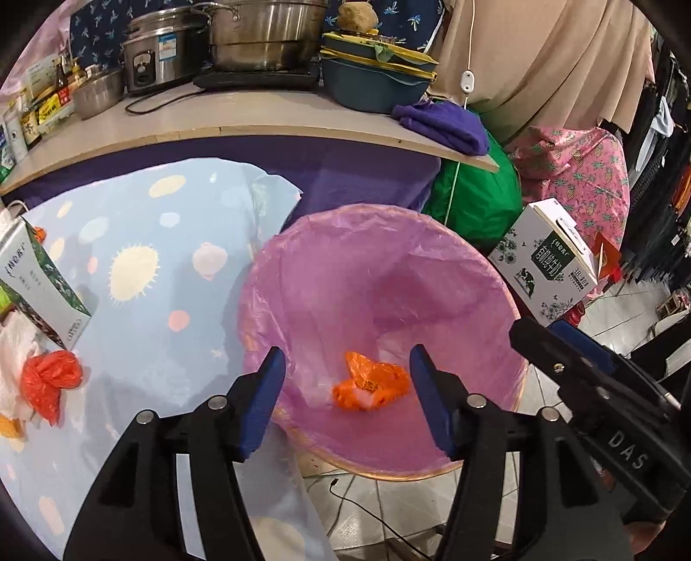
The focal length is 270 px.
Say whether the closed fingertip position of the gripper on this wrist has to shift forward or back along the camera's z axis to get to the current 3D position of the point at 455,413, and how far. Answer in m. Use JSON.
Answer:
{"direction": "back", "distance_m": 0.059}

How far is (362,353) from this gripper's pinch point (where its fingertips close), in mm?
246

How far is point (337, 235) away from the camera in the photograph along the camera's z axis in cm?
26.2

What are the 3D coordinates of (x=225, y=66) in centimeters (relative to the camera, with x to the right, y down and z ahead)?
(-26.9, -47.4, 40.0)

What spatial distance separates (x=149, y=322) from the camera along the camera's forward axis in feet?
0.569

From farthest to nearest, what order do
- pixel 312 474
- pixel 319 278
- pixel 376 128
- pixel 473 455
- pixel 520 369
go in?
pixel 312 474 > pixel 376 128 > pixel 319 278 > pixel 520 369 > pixel 473 455

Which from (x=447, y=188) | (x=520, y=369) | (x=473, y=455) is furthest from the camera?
(x=447, y=188)

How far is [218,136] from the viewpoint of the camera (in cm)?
32.3

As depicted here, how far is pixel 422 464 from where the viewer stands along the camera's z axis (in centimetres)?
13.8

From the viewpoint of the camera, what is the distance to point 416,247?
0.285 meters

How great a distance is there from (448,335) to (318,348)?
0.530 ft

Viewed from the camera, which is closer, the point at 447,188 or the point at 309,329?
the point at 309,329

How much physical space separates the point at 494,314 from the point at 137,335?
332 mm

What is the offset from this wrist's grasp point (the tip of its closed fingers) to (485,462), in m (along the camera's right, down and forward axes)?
(0.035, 0.011, -0.083)

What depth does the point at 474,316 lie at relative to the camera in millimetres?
267

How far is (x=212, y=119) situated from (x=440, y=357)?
1.603ft

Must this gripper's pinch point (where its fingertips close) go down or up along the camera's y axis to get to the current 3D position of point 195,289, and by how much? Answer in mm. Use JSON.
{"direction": "up", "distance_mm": 26}

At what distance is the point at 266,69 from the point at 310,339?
0.556 m

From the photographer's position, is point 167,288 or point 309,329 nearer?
point 167,288

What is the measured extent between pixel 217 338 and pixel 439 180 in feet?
1.881

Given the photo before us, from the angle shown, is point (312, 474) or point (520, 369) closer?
point (520, 369)

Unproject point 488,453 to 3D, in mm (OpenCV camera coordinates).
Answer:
(37, 45, 51)

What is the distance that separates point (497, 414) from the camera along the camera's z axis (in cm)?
6.4

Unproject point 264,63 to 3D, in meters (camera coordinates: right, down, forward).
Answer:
(-0.175, -0.465, 0.410)

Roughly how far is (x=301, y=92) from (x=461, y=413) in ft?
1.972

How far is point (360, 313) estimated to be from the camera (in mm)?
343

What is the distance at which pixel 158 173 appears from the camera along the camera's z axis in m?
0.281
